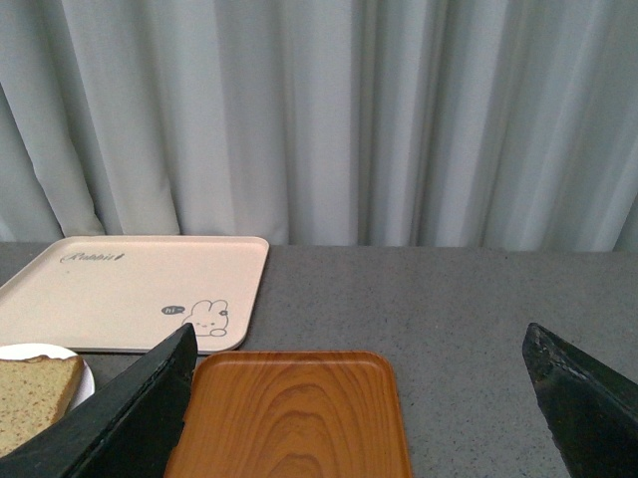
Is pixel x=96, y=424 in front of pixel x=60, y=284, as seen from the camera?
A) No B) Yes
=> B
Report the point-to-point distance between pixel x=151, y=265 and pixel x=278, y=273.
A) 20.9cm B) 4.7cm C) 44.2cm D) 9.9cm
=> A
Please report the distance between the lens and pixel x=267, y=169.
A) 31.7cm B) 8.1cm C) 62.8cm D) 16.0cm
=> C
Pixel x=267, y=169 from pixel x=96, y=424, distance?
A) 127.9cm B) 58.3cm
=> B
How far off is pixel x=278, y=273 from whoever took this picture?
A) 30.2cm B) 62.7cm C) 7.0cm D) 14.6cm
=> B
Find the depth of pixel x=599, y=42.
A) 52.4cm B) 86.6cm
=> A
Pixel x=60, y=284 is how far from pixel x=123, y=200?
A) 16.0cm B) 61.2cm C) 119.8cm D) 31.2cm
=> A
